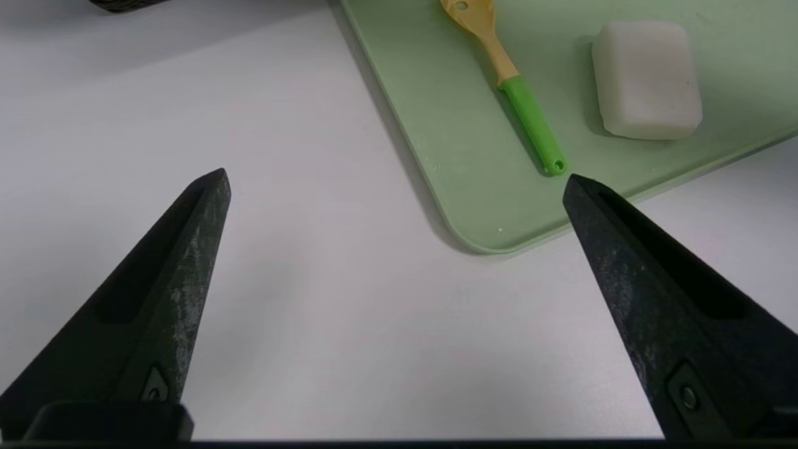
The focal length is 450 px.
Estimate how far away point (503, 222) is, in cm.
29.8
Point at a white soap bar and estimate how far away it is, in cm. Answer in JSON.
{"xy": [649, 92], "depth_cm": 30.0}
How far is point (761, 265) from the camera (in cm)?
30.0
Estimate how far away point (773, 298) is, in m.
0.29
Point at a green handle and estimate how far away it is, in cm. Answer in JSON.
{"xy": [515, 87], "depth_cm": 31.3}
